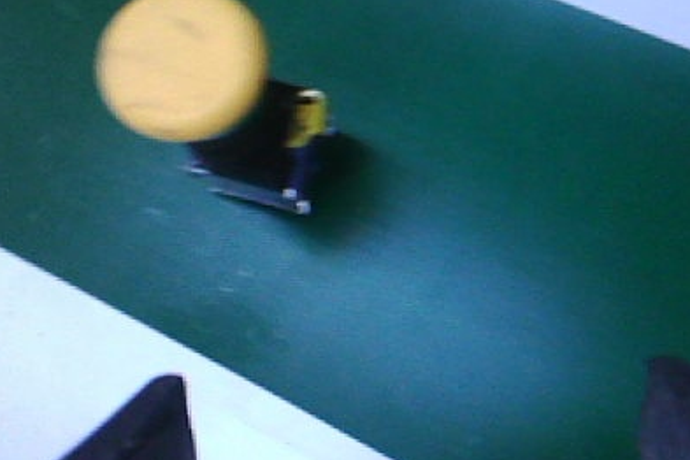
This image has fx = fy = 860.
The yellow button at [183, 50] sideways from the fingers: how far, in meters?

Estimate: 0.053 meters to the left.

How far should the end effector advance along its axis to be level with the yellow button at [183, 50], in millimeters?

Around 90 millimeters forward.

